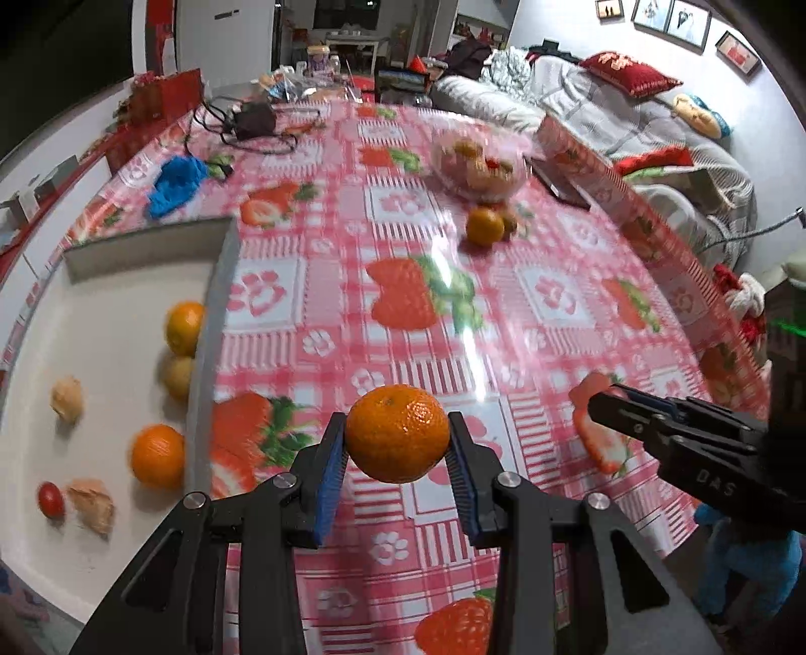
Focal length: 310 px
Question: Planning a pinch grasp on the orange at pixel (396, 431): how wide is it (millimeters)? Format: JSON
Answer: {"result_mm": 35}

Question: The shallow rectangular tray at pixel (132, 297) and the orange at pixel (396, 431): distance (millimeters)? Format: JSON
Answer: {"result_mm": 238}

